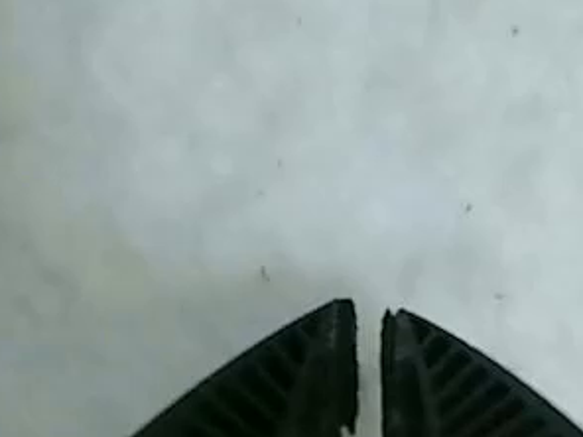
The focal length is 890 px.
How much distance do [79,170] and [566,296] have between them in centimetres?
7.6

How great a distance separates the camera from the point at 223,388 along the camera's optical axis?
109 millimetres

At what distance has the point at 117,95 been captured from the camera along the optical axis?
0.466ft

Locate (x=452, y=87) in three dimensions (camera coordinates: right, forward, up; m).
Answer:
(0.024, 0.132, 0.020)

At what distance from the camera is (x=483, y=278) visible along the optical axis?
129 millimetres

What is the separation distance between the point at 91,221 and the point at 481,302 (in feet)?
0.198

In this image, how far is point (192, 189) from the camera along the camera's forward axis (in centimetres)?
13.8

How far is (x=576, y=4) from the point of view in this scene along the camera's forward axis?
0.130 m

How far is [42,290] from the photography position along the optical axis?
0.463 ft

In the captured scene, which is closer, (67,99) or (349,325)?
(349,325)

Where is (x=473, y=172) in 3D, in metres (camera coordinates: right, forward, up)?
(0.027, 0.130, 0.007)

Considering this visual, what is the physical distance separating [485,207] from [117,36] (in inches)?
2.47

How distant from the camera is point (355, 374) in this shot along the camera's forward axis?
12.1 cm

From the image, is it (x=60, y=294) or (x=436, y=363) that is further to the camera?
(x=60, y=294)

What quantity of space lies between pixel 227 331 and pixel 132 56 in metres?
0.045

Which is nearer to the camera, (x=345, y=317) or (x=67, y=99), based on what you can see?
(x=345, y=317)

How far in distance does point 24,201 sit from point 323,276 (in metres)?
0.047

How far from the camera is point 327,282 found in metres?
0.133

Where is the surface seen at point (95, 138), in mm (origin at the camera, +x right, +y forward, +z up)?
(-30, 142, 12)

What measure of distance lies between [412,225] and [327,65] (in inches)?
1.09

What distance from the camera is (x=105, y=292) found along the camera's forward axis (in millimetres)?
139
